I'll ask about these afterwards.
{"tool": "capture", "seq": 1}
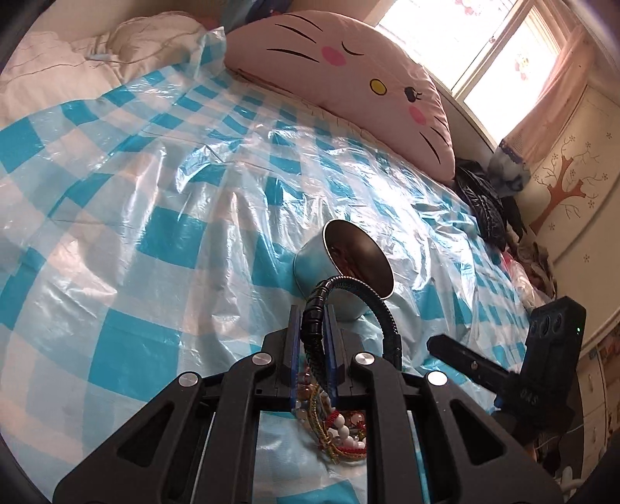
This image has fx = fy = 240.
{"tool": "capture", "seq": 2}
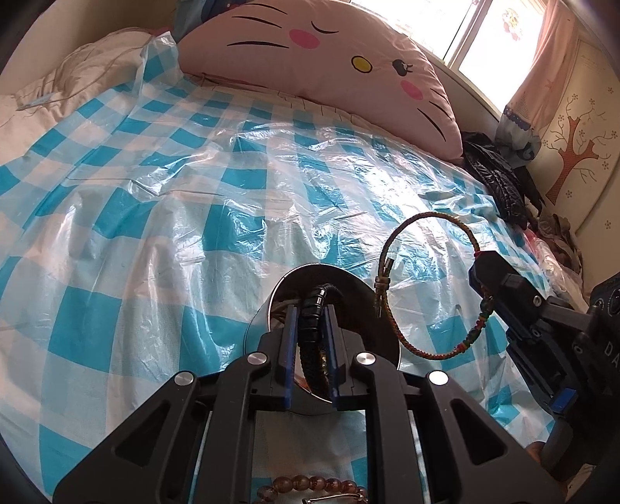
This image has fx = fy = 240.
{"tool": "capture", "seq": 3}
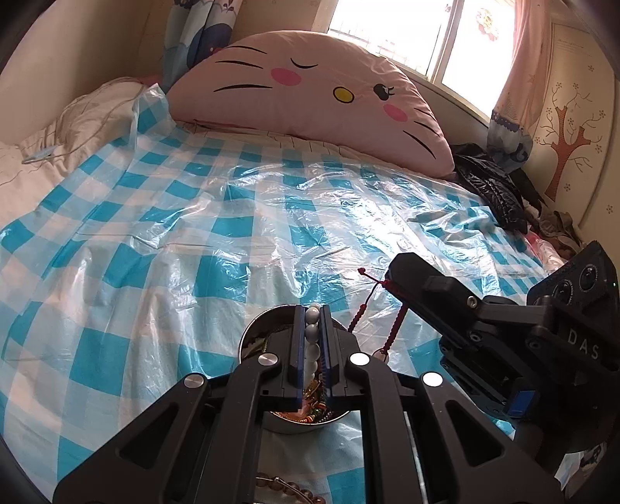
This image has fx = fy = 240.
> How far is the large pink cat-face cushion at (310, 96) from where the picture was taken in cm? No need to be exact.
65
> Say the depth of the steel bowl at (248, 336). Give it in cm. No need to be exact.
16
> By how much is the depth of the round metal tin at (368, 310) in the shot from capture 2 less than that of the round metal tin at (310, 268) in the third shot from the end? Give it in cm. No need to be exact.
4
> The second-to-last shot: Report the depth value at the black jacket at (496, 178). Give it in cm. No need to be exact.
72
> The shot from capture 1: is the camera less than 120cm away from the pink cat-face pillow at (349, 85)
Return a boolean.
True
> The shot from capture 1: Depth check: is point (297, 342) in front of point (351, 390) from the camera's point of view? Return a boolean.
False
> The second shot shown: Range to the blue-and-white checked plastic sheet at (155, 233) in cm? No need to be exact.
17
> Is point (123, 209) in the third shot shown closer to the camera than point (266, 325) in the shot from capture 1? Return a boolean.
False
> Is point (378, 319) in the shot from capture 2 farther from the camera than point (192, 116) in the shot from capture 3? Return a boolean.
False
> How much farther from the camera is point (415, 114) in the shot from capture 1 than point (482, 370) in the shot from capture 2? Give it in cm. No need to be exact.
55
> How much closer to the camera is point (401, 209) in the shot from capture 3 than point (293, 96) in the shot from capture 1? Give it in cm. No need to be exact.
16
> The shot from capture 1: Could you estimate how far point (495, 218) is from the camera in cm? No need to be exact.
83
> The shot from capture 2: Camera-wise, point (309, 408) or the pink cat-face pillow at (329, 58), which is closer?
point (309, 408)
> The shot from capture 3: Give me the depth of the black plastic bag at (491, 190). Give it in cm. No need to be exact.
73
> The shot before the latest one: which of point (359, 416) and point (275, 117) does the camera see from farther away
point (275, 117)
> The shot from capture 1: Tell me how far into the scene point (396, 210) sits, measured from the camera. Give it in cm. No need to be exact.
48
